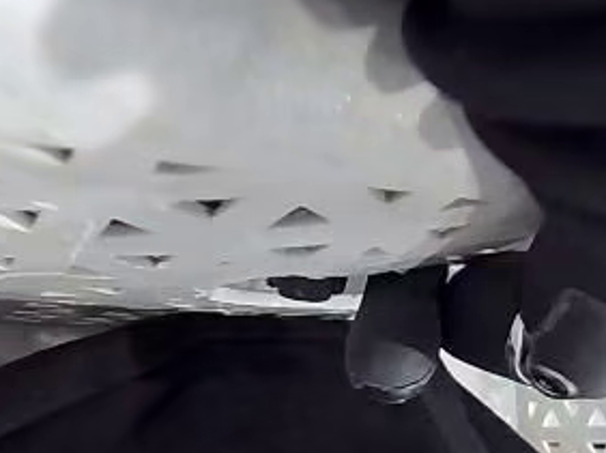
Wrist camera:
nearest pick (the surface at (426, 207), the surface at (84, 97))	the surface at (84, 97)
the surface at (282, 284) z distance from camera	136 mm
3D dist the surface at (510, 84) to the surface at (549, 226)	34 mm
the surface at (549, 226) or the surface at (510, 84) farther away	the surface at (549, 226)
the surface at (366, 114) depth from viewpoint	72 mm
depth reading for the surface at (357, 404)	150 mm
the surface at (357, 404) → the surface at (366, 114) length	95 mm
